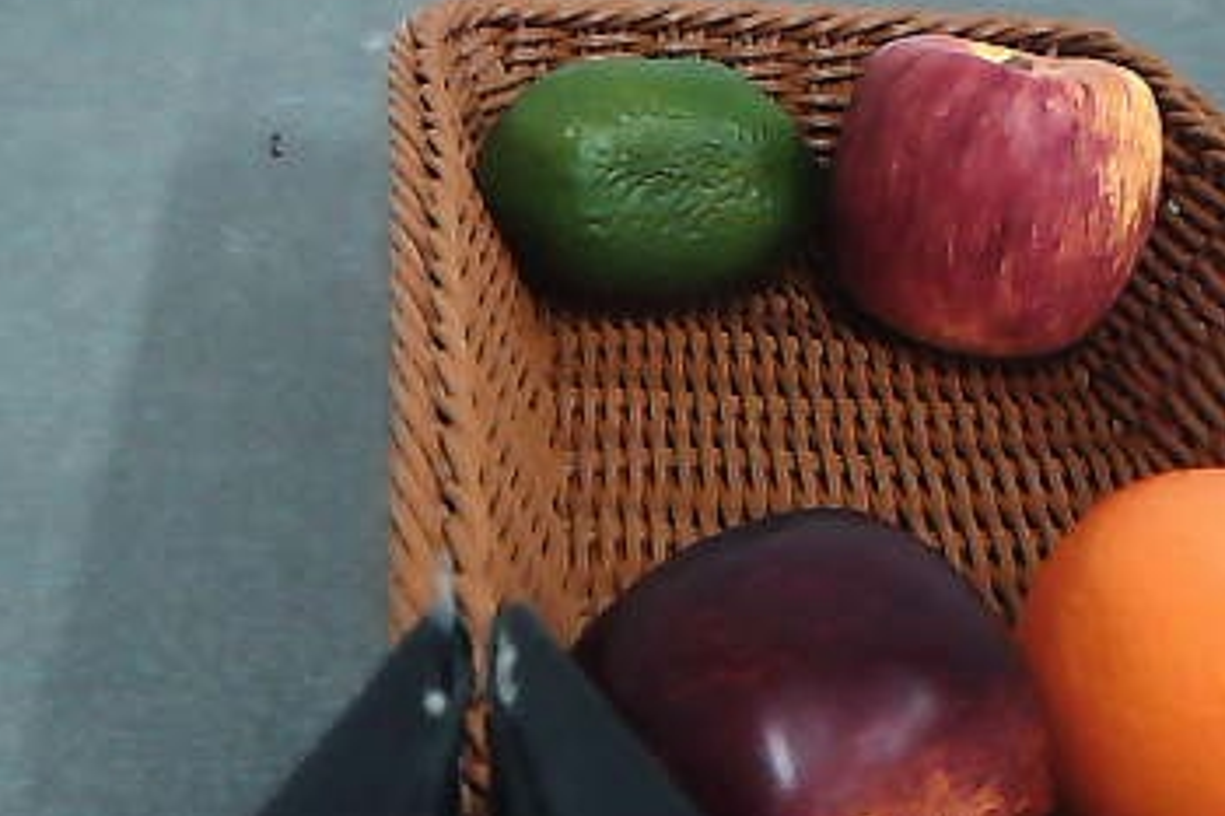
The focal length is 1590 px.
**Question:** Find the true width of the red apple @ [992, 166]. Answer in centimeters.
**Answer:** 6.8 centimeters

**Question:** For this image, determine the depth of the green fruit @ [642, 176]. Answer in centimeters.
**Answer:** 35.5 centimeters

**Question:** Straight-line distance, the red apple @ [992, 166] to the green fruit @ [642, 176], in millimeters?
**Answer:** 74 millimeters

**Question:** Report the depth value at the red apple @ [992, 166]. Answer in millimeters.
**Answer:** 338 millimeters

